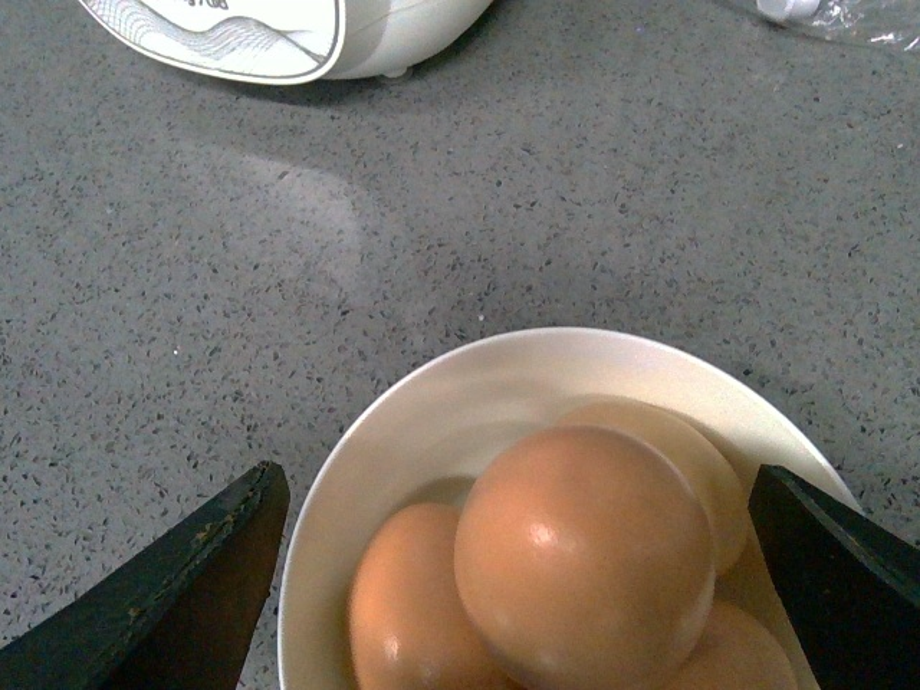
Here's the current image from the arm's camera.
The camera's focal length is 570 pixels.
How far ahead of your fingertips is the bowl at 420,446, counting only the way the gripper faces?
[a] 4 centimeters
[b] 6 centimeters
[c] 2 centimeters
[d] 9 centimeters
[a] 4 centimeters
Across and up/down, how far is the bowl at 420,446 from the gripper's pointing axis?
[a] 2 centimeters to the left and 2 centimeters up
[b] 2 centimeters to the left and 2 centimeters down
[b] 2 centimeters to the left and 2 centimeters down
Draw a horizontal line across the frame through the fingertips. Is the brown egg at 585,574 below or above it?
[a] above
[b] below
[b] below
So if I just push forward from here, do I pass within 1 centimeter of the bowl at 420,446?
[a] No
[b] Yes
[a] No
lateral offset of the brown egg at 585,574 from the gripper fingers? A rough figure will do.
1 centimeter right.
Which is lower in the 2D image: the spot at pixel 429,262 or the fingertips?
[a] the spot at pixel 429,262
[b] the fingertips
[b] the fingertips
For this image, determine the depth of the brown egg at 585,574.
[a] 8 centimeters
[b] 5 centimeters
[a] 8 centimeters
